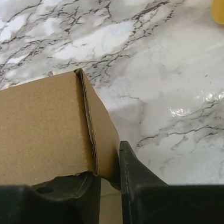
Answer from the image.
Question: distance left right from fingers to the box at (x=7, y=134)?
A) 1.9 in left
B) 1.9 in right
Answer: A)

